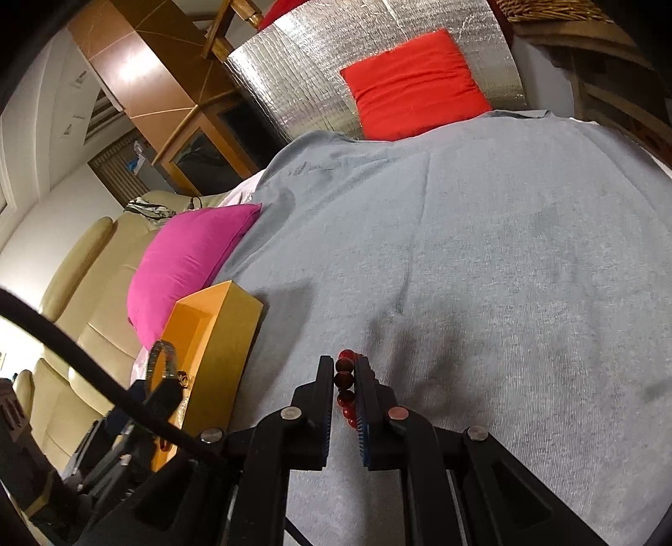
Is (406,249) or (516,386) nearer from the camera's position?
(516,386)

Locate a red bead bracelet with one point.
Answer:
(344, 386)

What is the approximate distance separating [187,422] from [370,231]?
33.0 centimetres

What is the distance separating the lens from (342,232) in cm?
38.1

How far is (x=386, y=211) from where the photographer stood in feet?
1.165

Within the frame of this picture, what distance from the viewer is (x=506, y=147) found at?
0.317 m

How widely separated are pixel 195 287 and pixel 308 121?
83.3cm

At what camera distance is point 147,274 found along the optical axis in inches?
18.87

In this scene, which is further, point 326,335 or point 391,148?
point 391,148

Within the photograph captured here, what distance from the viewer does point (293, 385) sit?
0.820 feet

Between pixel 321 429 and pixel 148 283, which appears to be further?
pixel 148 283

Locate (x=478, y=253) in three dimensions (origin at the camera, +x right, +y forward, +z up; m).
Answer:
(0.136, 0.226, 0.040)

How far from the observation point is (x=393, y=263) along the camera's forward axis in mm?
280

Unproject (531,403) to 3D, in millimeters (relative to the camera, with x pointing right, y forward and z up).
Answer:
(130, 129, -74)

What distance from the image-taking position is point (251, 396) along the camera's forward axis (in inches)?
10.67

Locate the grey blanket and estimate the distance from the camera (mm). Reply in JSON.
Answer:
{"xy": [483, 273], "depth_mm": 211}

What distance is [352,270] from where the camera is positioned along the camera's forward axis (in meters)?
0.312

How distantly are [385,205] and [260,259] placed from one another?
0.831 ft

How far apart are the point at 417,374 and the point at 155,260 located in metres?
0.604
